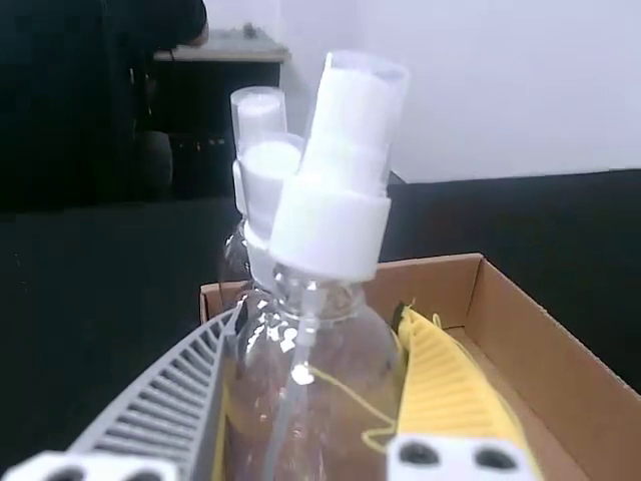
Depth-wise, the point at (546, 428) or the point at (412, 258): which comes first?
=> the point at (546, 428)
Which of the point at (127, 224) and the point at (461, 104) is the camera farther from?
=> the point at (461, 104)
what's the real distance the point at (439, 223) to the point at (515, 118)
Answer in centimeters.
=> around 55.0 cm
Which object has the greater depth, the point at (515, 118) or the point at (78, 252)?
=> the point at (515, 118)
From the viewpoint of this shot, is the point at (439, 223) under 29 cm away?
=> no
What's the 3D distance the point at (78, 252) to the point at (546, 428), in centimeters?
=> around 32.9 cm
